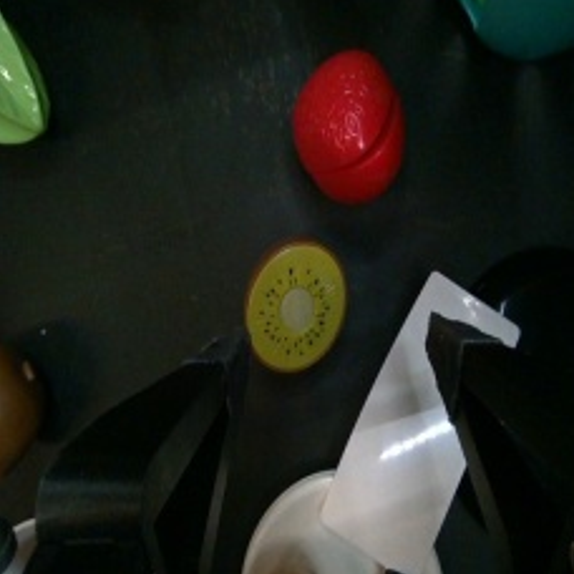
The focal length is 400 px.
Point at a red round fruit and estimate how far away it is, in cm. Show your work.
Pixel: (348, 122)
Edge pixels: (298, 157), (399, 101)
Size in the image = sqrt((399 - 298)^2 + (157 - 101)^2) = 115 px
True size: about 5.6 cm
Depth = focal length * true size / size in the image = 400 * 5.6 / 115 = 19.5 cm
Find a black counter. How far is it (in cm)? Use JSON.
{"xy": [149, 202], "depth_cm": 24.1}
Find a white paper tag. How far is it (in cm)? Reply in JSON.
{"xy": [421, 429], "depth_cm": 21.8}
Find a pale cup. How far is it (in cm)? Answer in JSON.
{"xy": [320, 560], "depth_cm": 22.2}
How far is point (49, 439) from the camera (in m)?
0.24
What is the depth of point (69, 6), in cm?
24.5
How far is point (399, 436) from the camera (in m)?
0.22
